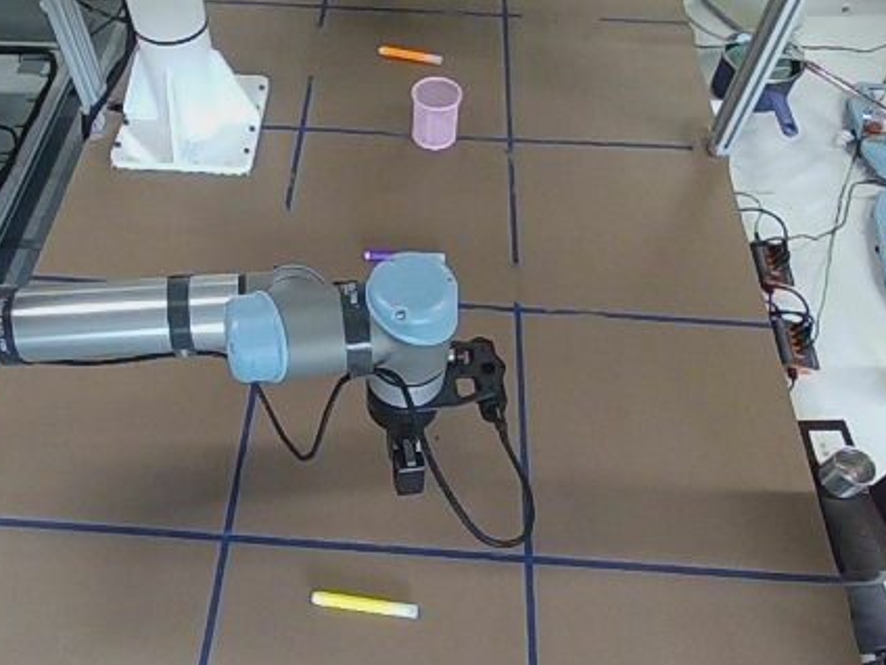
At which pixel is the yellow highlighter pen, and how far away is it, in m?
(333, 601), 0.971 m
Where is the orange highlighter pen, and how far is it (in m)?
(387, 51), 1.614 m
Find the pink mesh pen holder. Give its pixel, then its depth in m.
(435, 113), 1.383 m
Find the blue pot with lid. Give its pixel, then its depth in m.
(788, 67), 1.636 m
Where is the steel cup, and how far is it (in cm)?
(849, 471), 110.0 cm
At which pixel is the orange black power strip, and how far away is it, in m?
(795, 333), 1.290 m
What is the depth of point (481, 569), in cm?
100.3
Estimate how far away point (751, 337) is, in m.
1.210
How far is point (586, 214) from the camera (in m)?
1.360
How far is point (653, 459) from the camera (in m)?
1.092
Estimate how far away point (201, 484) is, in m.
1.072
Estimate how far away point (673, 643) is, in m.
0.949
